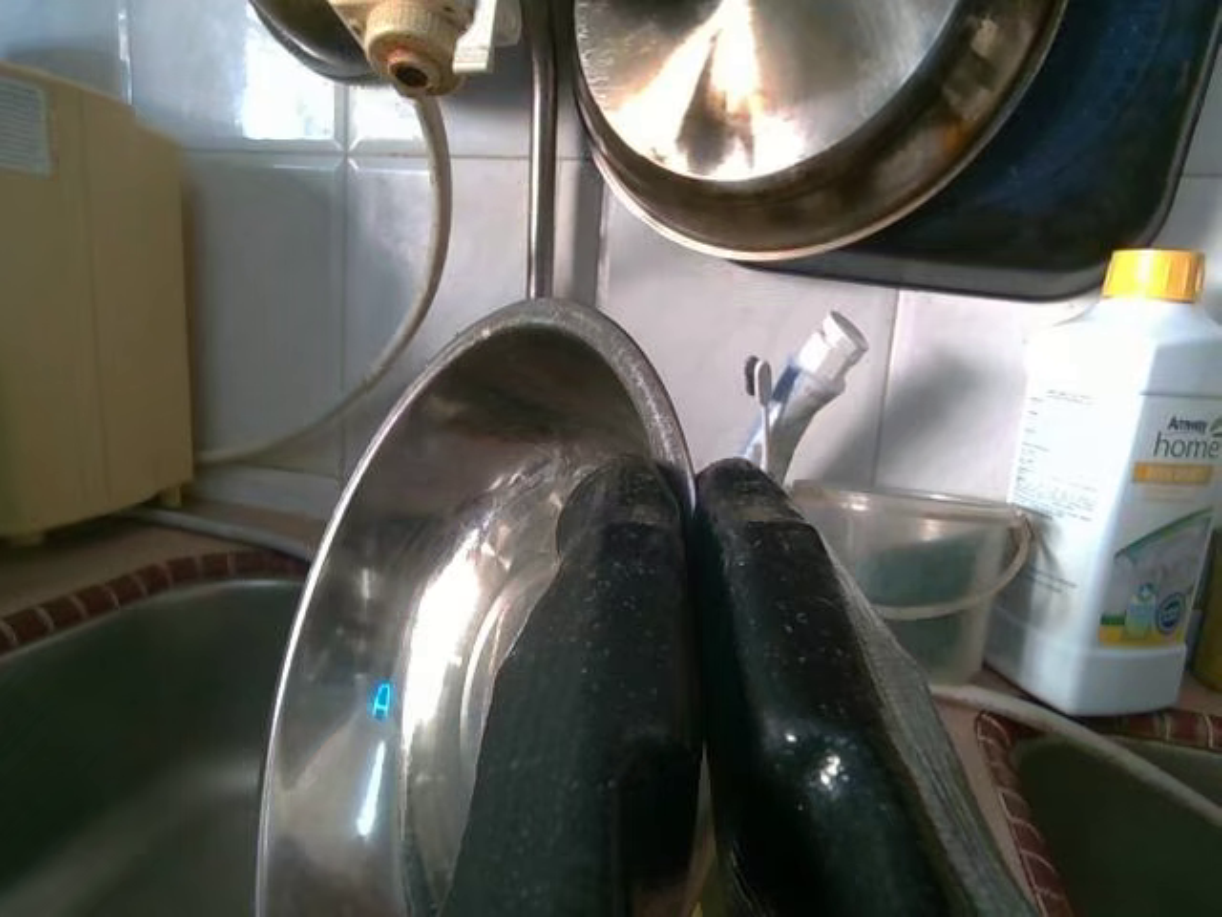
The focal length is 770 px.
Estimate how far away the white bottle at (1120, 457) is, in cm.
36.6
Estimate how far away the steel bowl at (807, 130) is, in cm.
40.6
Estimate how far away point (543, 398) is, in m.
0.17
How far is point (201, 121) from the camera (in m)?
0.57
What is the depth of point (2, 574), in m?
0.44
